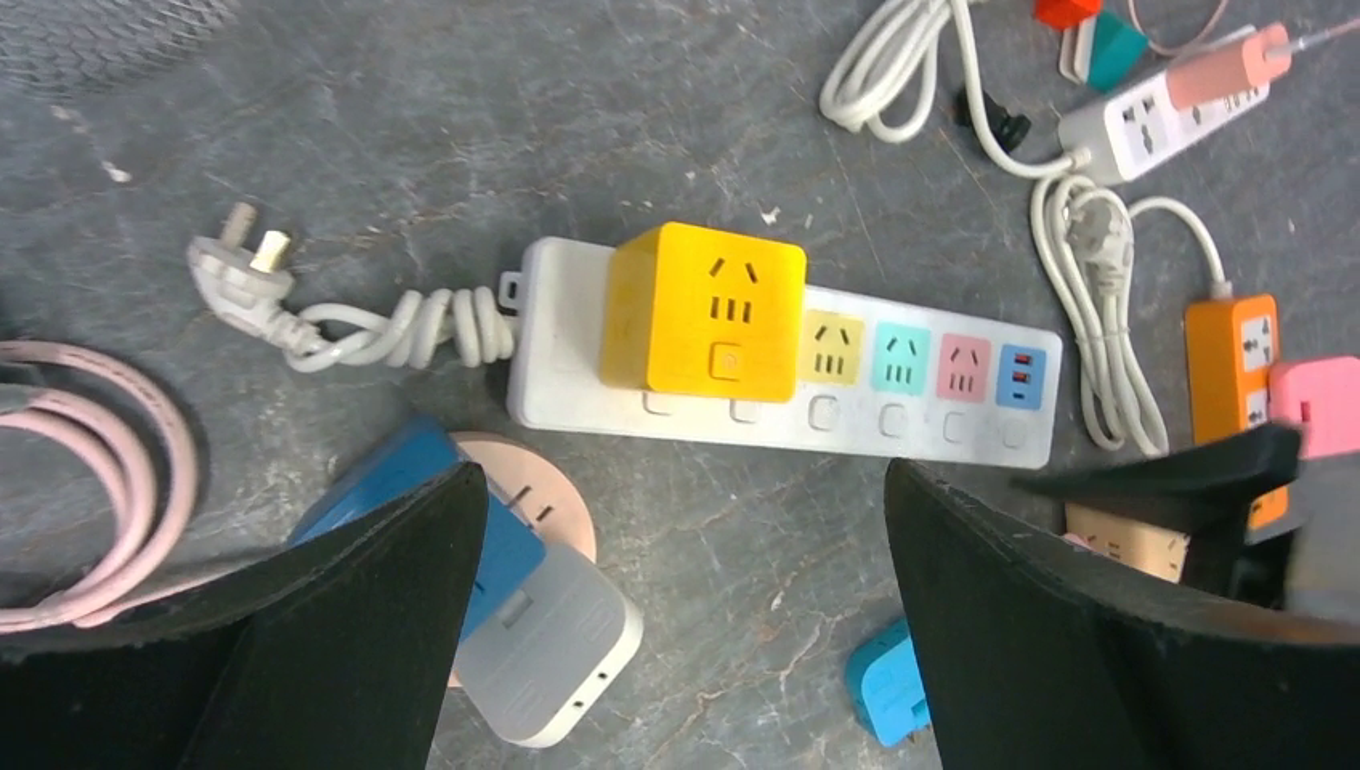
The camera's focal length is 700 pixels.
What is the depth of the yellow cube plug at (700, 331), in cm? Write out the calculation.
Actual size: about 5.8 cm
Endpoints: (695, 393), (711, 229)
Apparent size = sqrt((711 - 695)^2 + (393 - 229)^2) = 165 px
Depth = focal length * actual size / apparent size = 700 * 5.8 / 165 = 24.6 cm
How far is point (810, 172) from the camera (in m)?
0.36
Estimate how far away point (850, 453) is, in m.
0.34
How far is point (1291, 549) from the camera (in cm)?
24.1
